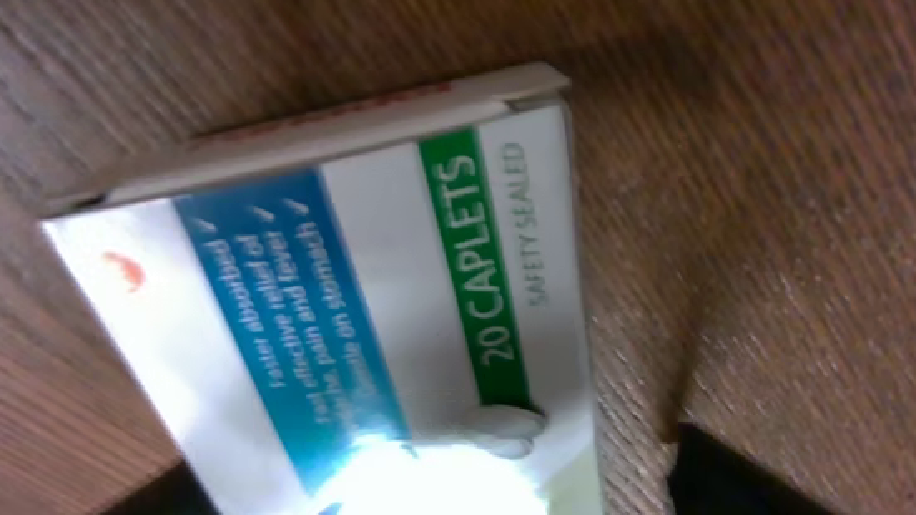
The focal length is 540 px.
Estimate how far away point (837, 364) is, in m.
0.098
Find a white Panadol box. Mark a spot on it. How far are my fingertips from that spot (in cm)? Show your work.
Where the fingertips would meet: pixel (462, 454), depth ≈ 9.5 cm
White Panadol box: pixel (326, 276), depth ≈ 5.2 cm
Forward = object depth − fingertip depth = 5.2 − 9.5 = -4.3 cm
Right of the fingertips ≈ -1.3 cm
Down from the fingertips ≈ -3.2 cm
Straight-line distance = √(forward² + right² + down²) = √((-4.3)² + (-1.3)² + (-3.2)²) = 5.5 cm
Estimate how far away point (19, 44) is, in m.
0.069
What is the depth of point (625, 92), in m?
0.075
